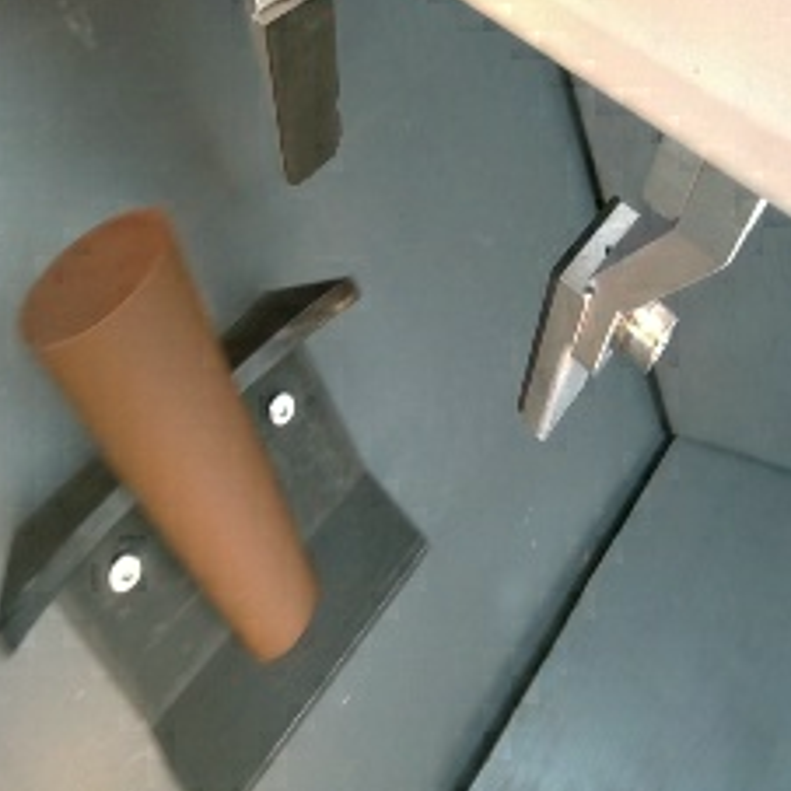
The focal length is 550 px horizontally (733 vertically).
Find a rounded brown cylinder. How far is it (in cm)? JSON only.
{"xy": [117, 320], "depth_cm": 10.7}
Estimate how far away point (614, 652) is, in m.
0.327
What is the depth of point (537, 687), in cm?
31.6
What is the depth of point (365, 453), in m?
0.266
